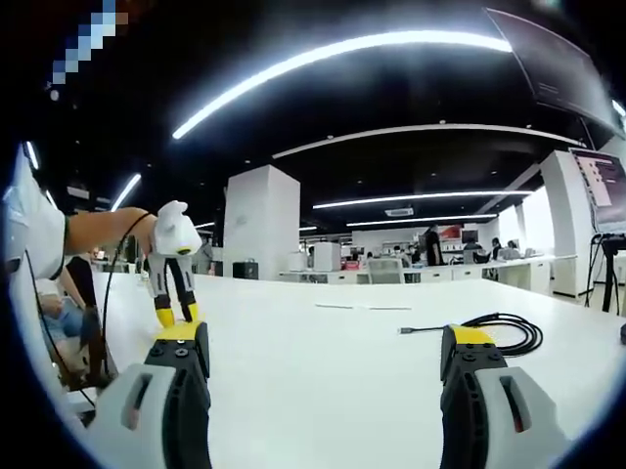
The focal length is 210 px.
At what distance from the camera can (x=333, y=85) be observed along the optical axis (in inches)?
78.82

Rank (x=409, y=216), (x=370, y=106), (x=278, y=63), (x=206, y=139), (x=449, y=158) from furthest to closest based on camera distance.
(x=409, y=216) > (x=449, y=158) > (x=206, y=139) > (x=370, y=106) > (x=278, y=63)

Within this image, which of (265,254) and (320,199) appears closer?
(265,254)

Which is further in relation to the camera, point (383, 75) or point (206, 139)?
point (206, 139)

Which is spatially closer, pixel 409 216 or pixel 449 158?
pixel 449 158

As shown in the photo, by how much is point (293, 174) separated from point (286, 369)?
432.0 centimetres

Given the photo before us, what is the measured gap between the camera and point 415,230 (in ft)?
17.386

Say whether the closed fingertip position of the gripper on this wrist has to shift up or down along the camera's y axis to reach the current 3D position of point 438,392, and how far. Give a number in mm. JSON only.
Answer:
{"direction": "down", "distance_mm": 103}

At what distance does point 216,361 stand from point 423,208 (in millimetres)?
6029

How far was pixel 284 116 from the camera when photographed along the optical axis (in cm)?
251.5

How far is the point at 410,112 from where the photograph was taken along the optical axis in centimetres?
235.0

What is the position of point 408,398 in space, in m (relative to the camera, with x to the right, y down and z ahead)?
(0.083, 0.160, 0.146)

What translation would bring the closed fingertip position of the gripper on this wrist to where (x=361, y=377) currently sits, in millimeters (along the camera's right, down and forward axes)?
(33, 111, 75)

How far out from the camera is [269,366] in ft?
0.751

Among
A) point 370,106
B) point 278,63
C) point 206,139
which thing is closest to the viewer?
point 278,63

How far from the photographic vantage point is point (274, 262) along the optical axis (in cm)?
336.1

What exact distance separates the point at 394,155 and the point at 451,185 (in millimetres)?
2001

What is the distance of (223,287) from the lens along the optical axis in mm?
1009

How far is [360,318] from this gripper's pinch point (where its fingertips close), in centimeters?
38.6

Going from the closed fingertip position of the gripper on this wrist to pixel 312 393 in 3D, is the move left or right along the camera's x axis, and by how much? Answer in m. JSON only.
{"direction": "left", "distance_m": 0.024}

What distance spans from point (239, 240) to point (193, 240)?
3471mm

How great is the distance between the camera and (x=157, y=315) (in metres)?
0.227

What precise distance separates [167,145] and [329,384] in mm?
3975

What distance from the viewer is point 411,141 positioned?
3.002 m

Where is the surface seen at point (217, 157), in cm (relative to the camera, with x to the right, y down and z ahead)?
(-198.5, -149.5, 325.4)

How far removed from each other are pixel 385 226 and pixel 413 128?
3.350 meters

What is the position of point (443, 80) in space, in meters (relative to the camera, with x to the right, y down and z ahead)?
(1.456, -1.933, 1.643)
